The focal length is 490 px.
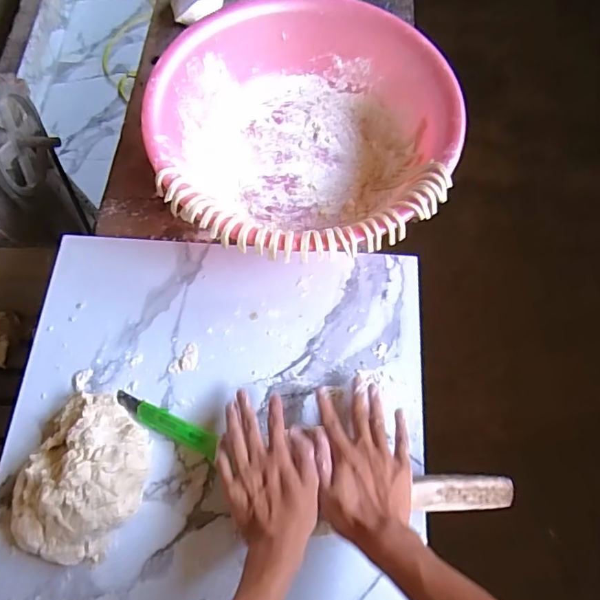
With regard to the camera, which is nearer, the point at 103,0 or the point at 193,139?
the point at 193,139

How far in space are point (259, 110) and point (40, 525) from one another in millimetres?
639

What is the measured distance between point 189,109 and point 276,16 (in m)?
0.194

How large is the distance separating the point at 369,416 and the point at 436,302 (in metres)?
1.228

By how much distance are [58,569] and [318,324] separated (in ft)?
1.324

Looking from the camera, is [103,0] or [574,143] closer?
[574,143]

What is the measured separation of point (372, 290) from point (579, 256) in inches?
60.11

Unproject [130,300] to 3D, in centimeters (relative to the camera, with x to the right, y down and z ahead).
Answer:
(-22.7, 0.0, 64.9)

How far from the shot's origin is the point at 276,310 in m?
0.648

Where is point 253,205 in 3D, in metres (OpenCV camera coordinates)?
(-0.069, -0.138, 0.716)

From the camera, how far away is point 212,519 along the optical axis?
0.549m

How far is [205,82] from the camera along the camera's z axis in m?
0.733

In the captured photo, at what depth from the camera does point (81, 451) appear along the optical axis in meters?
0.517

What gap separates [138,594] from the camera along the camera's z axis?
1.713 feet

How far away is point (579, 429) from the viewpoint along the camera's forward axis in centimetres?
189.3

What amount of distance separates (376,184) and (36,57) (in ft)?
5.621

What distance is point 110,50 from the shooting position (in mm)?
1953

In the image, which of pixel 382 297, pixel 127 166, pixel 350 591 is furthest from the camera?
pixel 127 166

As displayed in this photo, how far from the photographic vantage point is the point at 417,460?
0.581 meters

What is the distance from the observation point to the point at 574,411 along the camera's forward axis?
6.233 ft

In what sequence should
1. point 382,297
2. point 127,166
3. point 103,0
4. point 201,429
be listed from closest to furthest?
point 201,429 < point 382,297 < point 127,166 < point 103,0

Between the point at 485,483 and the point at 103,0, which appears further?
the point at 103,0

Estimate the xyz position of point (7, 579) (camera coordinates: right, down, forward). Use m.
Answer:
(-0.317, 0.303, 0.526)
